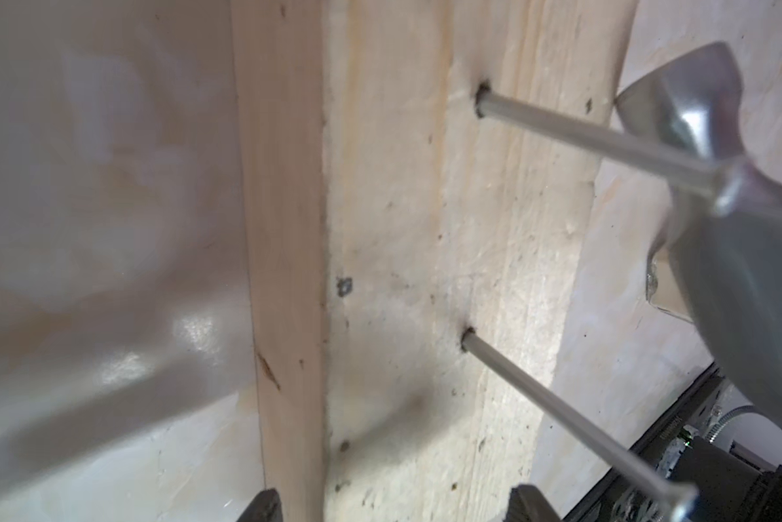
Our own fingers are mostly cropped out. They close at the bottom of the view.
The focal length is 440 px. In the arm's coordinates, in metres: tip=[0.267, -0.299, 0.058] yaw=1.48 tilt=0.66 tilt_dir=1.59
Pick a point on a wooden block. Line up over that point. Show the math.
Wooden block: pixel (418, 212)
Where the gripper would land: (375, 498)
Gap right in the picture ≈ 0.009 m
Gap up in the picture ≈ 0.061 m
Picture right, in the arm's axes = (cos(yaw), sin(yaw)) = (cos(1.48), sin(1.48)) = (0.091, 0.996)
Picture up, in the arm's axes = (-sin(yaw), cos(yaw)) = (-0.996, 0.091)
Move = gap right × picture right + gap up × picture up = 0.009 × (0.091, 0.996) + 0.061 × (-0.996, 0.091) = (-0.060, 0.015) m
New position = tip + move = (0.267, -0.299) + (-0.060, 0.015) = (0.207, -0.284) m
Length of the move = √((-0.060)² + 0.015²) = 0.062 m
Lined up to begin with (within 0.02 m)? 0.062 ≥ 0.02, so no
